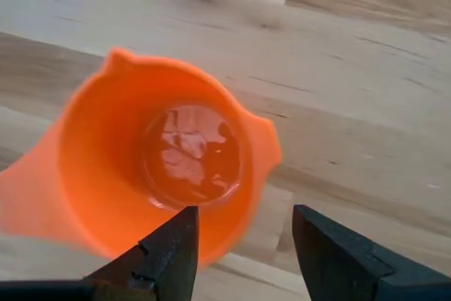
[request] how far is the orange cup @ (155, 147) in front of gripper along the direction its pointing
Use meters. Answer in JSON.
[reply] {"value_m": 0.059}
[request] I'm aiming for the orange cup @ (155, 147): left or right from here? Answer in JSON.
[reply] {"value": "left"}
